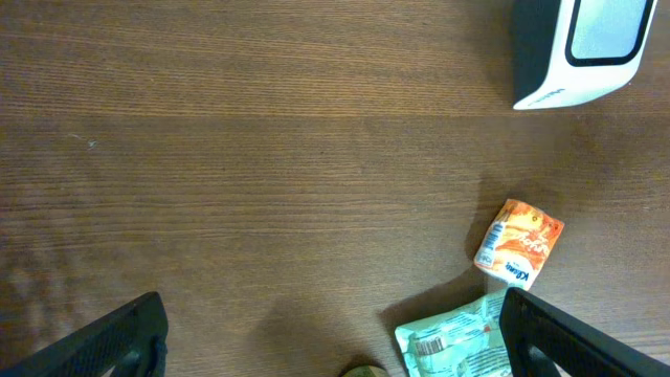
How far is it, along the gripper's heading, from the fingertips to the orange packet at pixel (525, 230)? It's 7.8 in.
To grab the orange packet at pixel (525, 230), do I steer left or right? Right!
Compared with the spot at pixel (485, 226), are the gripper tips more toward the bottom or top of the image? The gripper tips are closer to the bottom edge than the spot at pixel (485, 226).
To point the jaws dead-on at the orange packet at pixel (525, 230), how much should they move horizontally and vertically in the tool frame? It's 7.0 in to the right and 4.0 in down.
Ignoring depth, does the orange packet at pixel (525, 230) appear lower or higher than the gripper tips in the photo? In the photo, the orange packet at pixel (525, 230) appears higher than the gripper tips.
